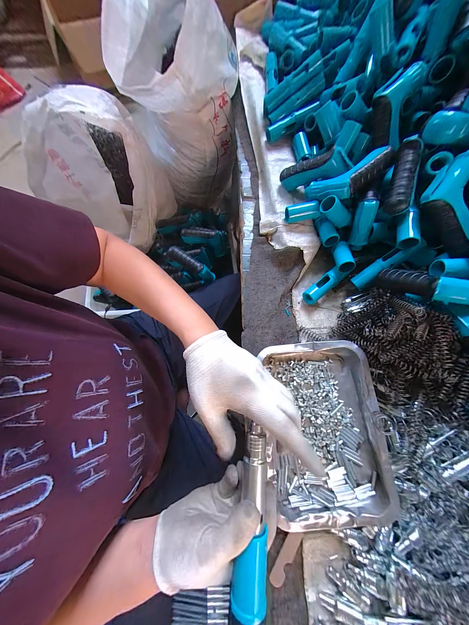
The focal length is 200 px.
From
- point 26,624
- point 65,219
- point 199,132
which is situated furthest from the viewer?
point 199,132

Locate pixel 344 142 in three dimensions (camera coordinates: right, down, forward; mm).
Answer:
(199, -309, 361)

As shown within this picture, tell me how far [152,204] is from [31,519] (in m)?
0.696

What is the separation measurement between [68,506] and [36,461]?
0.057 m

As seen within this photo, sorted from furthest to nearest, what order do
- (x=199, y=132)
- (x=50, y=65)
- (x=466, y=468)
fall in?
(x=50, y=65), (x=199, y=132), (x=466, y=468)

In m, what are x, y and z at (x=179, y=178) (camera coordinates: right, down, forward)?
(-0.209, -0.506, 0.753)

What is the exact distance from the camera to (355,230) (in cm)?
36.2

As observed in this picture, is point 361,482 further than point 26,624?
Yes

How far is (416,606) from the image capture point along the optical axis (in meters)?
0.253

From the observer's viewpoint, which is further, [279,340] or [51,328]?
[279,340]

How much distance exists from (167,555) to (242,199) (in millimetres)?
572

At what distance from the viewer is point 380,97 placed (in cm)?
32.5

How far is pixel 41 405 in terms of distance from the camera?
0.584 ft

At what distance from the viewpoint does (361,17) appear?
1.282 feet

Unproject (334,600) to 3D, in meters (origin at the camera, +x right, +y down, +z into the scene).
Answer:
(0.134, 0.385, 0.267)

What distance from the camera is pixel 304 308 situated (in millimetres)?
392

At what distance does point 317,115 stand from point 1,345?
58.1 centimetres

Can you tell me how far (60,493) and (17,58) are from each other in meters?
2.584

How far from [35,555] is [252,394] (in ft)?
0.679

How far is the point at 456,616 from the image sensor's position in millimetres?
237

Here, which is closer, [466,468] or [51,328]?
[51,328]

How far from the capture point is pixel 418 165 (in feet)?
0.983

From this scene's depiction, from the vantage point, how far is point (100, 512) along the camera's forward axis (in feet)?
0.665
